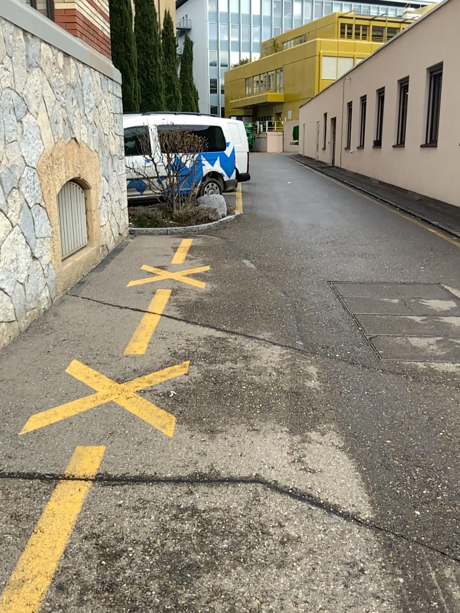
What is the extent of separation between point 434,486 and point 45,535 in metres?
1.68

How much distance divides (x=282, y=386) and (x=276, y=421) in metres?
0.47

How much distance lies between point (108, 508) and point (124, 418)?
2.54ft

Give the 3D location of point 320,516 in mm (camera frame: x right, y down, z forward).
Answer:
(375, 870, 2431)

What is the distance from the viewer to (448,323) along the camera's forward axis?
4935 millimetres

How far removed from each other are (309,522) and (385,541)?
1.00ft

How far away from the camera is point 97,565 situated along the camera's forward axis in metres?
2.15

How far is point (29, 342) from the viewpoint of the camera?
171 inches

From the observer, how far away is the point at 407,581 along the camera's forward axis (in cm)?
211

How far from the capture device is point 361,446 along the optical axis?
2.98 m

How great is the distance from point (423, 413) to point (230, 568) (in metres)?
1.67

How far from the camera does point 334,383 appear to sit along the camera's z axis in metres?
3.73

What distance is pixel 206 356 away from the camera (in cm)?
411

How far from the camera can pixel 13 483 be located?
263cm

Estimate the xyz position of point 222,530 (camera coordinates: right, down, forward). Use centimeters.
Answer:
(-3, 89, 235)

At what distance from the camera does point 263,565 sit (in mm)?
2164

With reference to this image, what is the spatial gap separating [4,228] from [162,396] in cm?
177

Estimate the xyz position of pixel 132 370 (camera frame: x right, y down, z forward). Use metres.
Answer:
(-0.65, 0.42, 3.88)
